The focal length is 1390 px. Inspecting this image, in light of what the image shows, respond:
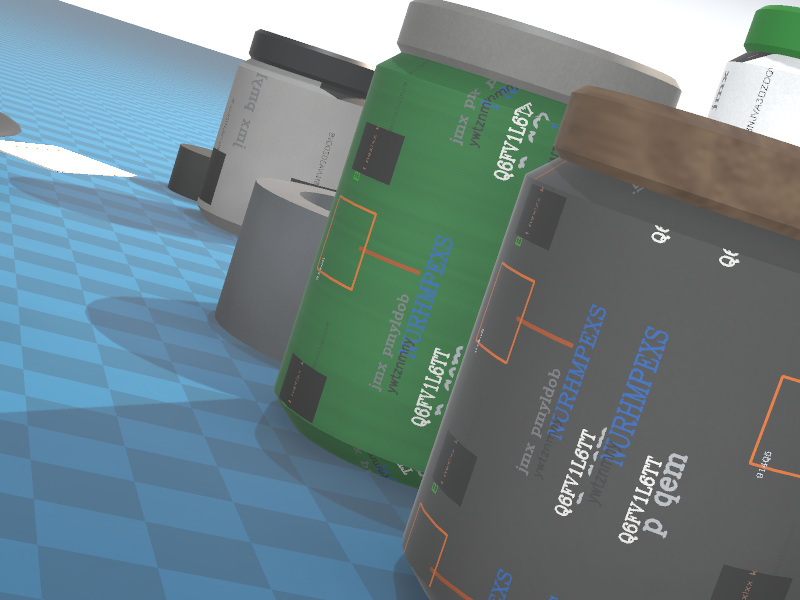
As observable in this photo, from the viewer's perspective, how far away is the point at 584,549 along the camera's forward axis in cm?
24.2

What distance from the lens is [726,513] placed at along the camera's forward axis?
0.238 m

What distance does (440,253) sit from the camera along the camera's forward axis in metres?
0.333

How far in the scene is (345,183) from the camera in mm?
358

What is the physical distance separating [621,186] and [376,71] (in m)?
0.127

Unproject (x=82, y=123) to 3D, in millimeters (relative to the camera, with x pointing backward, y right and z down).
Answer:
(-956, -218, -121)

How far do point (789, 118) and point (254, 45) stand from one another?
33.0cm

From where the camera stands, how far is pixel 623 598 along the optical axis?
0.241m

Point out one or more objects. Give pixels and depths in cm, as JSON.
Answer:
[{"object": "card", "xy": [59, 159], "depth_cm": 72.9}]

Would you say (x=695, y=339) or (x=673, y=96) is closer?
(x=695, y=339)

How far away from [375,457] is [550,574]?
0.337 ft

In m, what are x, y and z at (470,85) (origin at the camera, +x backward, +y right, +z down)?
(-0.332, 0.017, -0.051)

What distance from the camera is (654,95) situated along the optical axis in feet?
1.117

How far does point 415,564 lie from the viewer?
0.269 m

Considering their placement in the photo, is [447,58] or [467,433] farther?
[447,58]

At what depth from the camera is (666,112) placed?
24.1cm

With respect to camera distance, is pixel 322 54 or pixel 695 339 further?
pixel 322 54

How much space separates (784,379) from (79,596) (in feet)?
0.400
